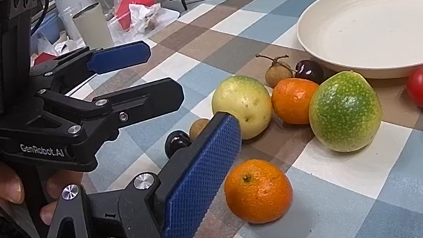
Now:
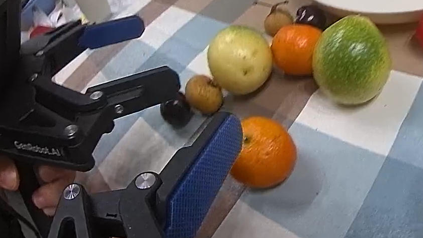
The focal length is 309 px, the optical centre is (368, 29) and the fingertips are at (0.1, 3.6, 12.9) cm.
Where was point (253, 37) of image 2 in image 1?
[255, 87]
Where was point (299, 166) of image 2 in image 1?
[294, 206]
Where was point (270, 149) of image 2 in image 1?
[268, 187]
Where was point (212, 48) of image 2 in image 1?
[217, 95]
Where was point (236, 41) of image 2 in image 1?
[240, 90]
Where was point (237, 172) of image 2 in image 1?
[235, 205]
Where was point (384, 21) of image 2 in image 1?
[376, 77]
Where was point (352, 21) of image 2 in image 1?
[346, 76]
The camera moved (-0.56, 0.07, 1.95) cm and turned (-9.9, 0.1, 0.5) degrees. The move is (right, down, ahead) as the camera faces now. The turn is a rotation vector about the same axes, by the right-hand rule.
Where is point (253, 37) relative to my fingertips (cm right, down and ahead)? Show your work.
Same point in image 1: (255, 87)
Lens distortion: small
Corrected for the turn = (255, 87) rotated by (9.9, -0.1, -0.5) degrees = (257, 34)
Disparity in x = 257 - 253 = 4 px, too small to triangulate
Depth by eye ≈ 21.5 cm
Right of the camera ≈ -8.4 cm
Down from the camera ≈ 0.6 cm
Offset = (right, down, depth) - fingertips = (-8.4, 0.6, 21.5) - (0.1, 3.6, 12.9) = (-8.5, -3.0, 8.6) cm
Between the fingers? no
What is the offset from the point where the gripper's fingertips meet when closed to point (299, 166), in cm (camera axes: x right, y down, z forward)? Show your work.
Same point in image 1: (294, 206)
Lens distortion: too large to triangulate
Depth by eye ≈ 18.0 cm
Right of the camera ≈ -4.4 cm
Down from the camera ≈ 8.7 cm
Offset = (right, down, depth) - fingertips = (-4.4, 8.7, 18.0) - (0.1, 3.6, 12.9) = (-4.5, 5.1, 5.1) cm
Between the fingers? no
